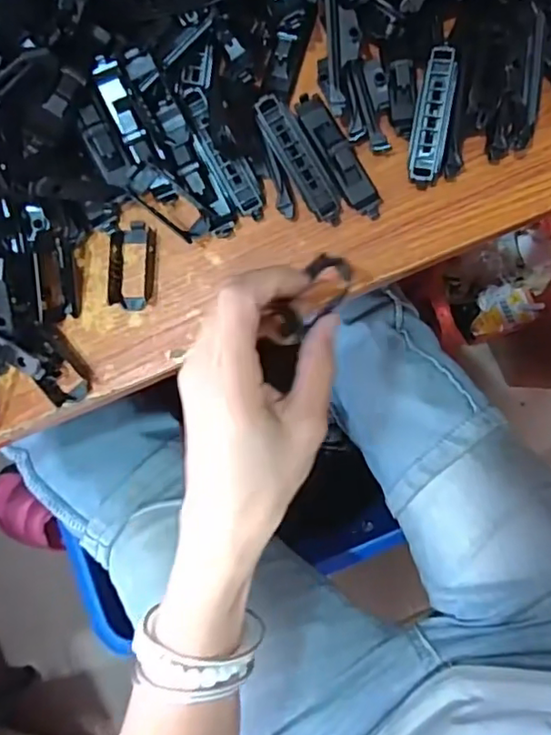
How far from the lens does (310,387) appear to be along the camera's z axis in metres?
0.266

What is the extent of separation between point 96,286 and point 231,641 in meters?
0.201

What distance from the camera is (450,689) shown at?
383 mm

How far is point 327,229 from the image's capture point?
327 millimetres

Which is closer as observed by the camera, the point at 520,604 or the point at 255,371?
the point at 255,371

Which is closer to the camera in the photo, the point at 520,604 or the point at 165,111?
the point at 165,111

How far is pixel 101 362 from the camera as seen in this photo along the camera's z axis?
0.340 m

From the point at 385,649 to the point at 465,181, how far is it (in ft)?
1.147

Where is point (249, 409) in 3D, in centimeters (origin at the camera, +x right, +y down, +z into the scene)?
(-1.0, 1.6, 24.3)

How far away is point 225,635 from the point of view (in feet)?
0.966

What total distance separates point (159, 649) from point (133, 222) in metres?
0.223

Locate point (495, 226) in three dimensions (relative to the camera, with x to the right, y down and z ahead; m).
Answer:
(0.130, -0.083, 0.320)

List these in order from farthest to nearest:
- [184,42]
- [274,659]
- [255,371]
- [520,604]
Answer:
[274,659] → [520,604] → [184,42] → [255,371]

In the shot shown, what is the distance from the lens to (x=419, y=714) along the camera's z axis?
38.1 centimetres

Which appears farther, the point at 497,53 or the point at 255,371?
the point at 497,53

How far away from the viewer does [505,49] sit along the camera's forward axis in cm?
29.2

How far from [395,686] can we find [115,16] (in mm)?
456

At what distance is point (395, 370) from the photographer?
0.489 metres

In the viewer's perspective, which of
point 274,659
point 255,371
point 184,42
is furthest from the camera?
point 274,659

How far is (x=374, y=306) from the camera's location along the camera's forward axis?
1.707ft

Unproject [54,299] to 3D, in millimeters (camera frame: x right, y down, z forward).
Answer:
(-126, -41, 342)

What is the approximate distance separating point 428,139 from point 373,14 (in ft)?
0.264

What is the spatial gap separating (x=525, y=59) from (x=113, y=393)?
0.979 feet
